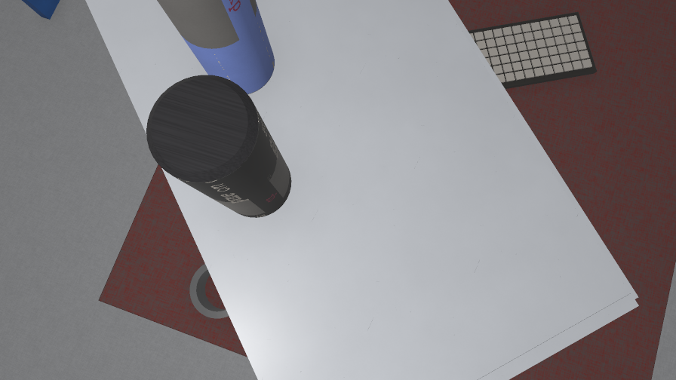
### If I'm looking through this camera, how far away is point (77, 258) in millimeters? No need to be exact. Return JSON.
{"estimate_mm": 1646}

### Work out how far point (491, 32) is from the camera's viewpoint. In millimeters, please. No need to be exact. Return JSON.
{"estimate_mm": 866}

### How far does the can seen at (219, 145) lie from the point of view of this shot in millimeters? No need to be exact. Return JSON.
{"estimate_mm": 201}

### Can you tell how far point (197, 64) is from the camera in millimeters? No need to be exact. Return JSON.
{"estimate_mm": 354}

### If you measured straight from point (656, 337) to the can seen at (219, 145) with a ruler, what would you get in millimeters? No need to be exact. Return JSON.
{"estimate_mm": 877}

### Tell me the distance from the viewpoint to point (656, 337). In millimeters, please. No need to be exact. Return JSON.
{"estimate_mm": 767}

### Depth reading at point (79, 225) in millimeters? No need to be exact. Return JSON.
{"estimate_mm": 1671}

